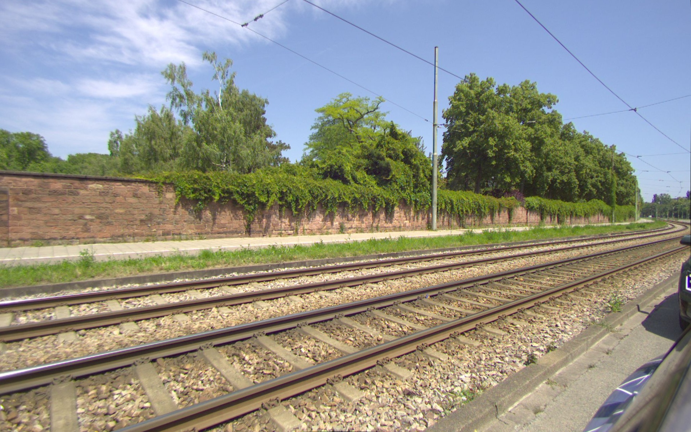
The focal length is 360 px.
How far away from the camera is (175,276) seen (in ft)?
24.4

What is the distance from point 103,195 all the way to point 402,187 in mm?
15117

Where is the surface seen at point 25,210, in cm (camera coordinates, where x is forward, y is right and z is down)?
(1040, -920, -5)

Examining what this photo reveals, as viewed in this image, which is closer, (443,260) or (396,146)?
(443,260)

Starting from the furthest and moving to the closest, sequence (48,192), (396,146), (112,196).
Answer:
(396,146)
(112,196)
(48,192)

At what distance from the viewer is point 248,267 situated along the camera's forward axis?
849cm

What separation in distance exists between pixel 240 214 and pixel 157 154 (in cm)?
3157

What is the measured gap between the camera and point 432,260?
11.7 m

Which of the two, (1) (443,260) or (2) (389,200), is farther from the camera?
(2) (389,200)

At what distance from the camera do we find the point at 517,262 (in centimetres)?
1145

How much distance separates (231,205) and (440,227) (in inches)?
602

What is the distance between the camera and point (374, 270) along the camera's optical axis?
9383 mm

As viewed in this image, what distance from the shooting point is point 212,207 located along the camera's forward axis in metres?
13.9

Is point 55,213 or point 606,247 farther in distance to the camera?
point 606,247

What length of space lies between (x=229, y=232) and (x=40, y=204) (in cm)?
586

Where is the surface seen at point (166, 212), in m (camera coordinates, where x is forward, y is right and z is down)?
(12.84, -6.25, 0.03)

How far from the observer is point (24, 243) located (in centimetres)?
1042

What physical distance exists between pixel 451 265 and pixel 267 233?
27.1ft

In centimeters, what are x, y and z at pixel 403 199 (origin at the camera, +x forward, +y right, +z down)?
(2188, 387, -70)

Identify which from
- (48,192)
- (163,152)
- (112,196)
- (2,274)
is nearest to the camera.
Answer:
(2,274)

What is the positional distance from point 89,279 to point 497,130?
3680cm

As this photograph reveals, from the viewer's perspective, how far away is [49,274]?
21.0ft

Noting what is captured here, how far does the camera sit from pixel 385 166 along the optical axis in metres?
20.4
